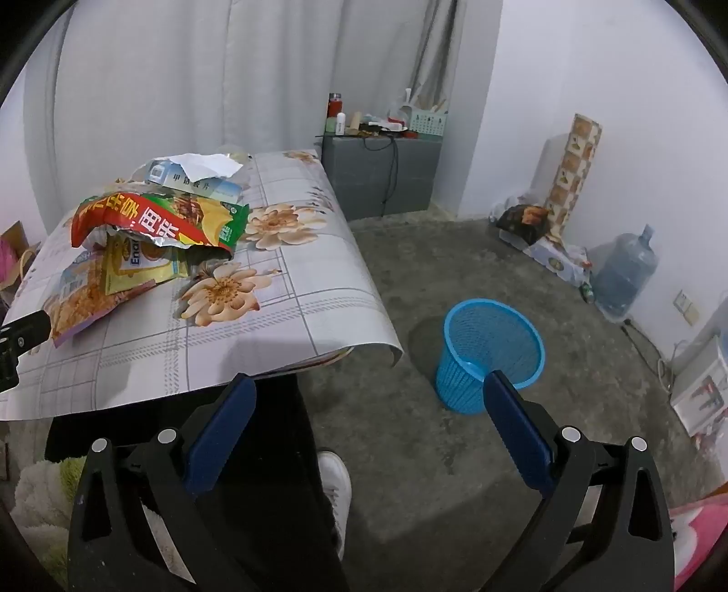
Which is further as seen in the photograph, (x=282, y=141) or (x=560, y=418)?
(x=282, y=141)

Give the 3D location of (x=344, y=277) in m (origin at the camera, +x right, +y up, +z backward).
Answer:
(-0.025, 0.022, -0.265)

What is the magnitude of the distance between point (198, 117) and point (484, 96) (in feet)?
4.056

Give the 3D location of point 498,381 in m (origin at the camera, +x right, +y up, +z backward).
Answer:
(0.048, -0.030, -0.093)

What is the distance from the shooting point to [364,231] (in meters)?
1.222

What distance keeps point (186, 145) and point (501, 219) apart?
1.465m

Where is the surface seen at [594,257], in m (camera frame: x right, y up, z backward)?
(1.195, 0.227, -1.128)

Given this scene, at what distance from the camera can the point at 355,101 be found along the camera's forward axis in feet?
3.676

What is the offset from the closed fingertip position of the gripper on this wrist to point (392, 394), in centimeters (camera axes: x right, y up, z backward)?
(5.6, -20.4, -55.7)

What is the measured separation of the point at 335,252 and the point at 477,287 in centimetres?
84.9

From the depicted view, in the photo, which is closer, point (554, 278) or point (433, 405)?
point (433, 405)

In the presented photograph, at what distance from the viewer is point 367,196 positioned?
122.3 centimetres

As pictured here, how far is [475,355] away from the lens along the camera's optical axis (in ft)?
2.364

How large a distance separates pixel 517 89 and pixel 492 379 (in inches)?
60.01

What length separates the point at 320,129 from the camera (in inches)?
40.65

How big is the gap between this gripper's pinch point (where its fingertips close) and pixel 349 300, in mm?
120

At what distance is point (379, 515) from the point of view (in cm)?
46.5

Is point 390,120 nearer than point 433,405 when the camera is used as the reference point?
No

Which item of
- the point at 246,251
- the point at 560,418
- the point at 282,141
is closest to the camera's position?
the point at 246,251

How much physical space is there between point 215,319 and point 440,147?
4.354 ft

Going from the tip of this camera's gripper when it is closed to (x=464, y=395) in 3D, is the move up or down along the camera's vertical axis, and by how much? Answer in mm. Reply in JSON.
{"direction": "down", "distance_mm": 179}

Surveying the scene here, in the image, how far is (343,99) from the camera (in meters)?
1.087

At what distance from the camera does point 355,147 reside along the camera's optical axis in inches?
40.56

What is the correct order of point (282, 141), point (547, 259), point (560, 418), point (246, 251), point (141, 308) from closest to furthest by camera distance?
point (141, 308) → point (246, 251) → point (560, 418) → point (282, 141) → point (547, 259)

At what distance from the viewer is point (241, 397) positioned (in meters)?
0.093

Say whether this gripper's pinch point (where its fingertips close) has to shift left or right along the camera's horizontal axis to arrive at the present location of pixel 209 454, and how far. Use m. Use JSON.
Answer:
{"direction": "left", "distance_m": 0.049}

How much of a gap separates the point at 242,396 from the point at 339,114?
3.992 feet
